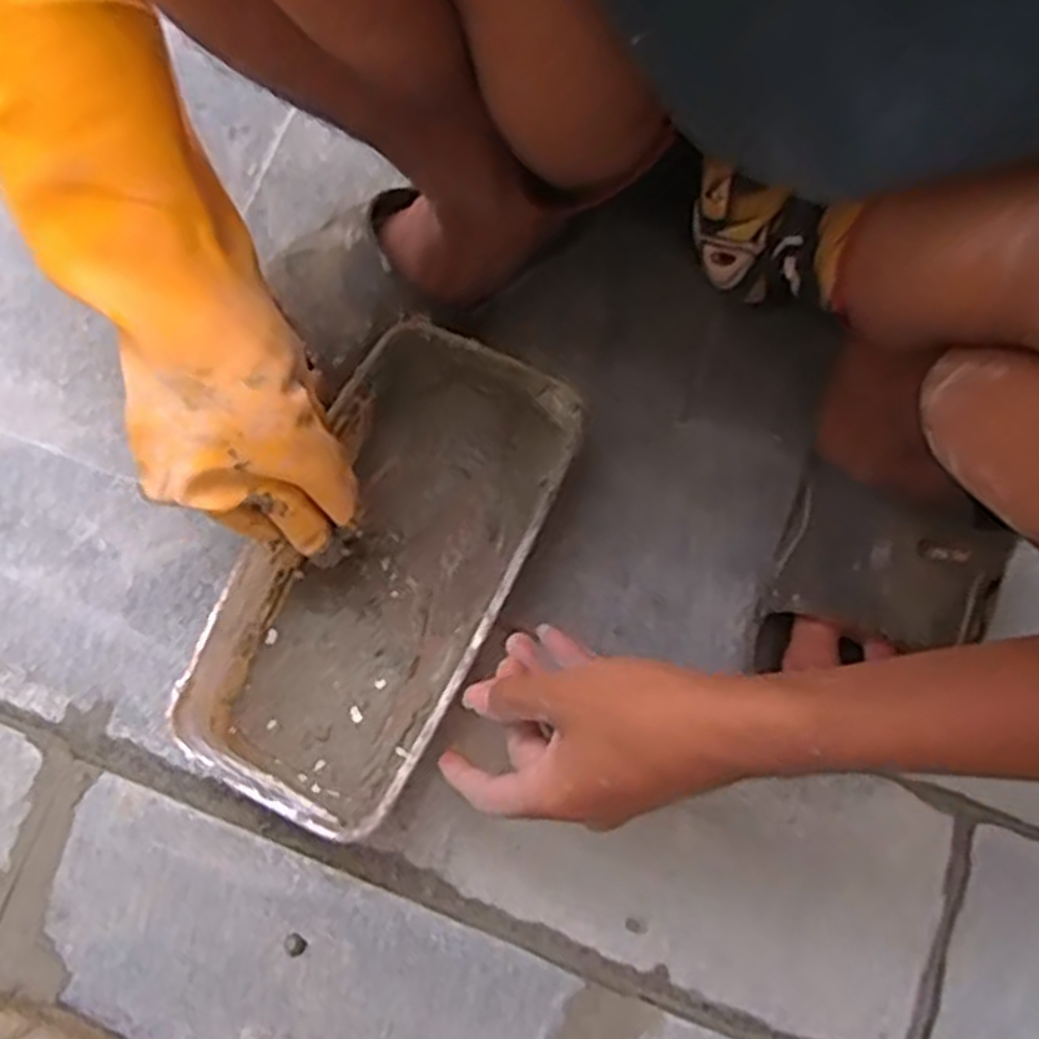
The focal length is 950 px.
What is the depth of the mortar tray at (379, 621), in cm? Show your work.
Edge pixels: (495, 350), (250, 800)
Actual size ≈ 27.0 cm
Apparent size = √((495 − 250)² + (800 − 350)²) = 512 px
Distance from the camera = focal length × actual size / apparent size = 950 × 27.0 / 512 = 50.1 cm
